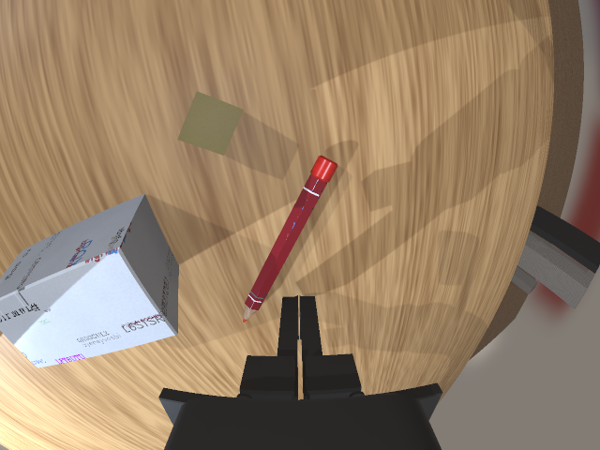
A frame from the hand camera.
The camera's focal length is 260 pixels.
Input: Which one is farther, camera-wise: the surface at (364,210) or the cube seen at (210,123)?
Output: the surface at (364,210)
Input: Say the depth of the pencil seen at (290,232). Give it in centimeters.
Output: approximately 12.2 centimeters
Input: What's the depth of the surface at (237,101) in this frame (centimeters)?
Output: approximately 9.6 centimeters
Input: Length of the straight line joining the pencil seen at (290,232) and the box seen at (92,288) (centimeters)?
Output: approximately 8.6 centimeters
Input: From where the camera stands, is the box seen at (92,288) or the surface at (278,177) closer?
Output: the box seen at (92,288)
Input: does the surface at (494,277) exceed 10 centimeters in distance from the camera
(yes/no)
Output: yes
